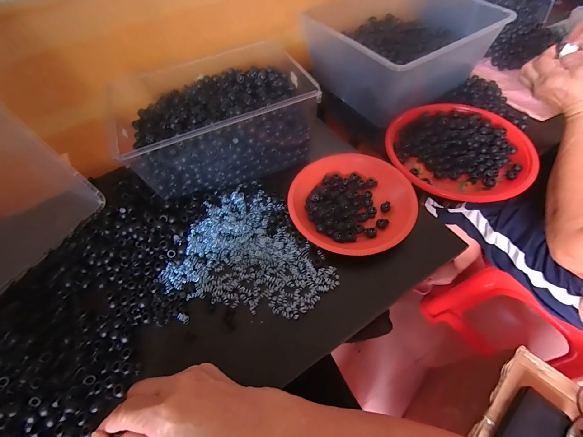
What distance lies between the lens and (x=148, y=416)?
0.21m

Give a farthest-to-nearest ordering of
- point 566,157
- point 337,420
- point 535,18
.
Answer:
1. point 535,18
2. point 566,157
3. point 337,420

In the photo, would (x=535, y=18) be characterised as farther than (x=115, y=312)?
Yes

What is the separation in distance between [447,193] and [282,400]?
0.40m

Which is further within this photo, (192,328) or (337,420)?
(192,328)

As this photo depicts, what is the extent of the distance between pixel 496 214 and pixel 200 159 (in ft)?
2.11

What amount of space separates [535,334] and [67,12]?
173.0 centimetres

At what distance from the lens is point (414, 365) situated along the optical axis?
0.97m

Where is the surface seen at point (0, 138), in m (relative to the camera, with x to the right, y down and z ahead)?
(-0.541, -0.149, 0.507)

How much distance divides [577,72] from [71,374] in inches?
33.78

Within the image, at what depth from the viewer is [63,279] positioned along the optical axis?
0.41 metres

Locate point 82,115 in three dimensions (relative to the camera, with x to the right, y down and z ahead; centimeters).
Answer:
(-60.2, -29.7, 78.8)

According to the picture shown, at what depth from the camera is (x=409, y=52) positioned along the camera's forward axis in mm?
575

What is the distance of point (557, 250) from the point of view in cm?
45.5

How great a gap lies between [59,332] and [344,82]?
65.6cm

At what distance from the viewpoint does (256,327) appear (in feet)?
1.18

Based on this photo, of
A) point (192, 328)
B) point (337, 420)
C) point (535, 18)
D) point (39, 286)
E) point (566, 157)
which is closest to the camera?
point (337, 420)

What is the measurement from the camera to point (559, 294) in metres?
0.54

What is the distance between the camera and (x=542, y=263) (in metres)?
0.56

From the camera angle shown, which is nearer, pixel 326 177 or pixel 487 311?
pixel 326 177

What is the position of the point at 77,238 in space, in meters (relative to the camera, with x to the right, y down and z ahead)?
(-0.345, 0.032, 0.440)

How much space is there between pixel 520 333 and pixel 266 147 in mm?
1229

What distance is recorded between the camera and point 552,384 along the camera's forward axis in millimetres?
519
